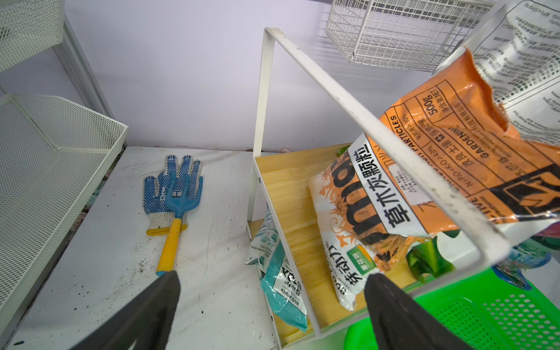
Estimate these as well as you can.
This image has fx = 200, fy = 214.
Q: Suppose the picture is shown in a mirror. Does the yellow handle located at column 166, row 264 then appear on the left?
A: no
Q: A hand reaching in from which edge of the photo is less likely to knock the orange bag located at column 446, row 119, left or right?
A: left
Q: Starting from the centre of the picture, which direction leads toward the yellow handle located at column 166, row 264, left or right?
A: left
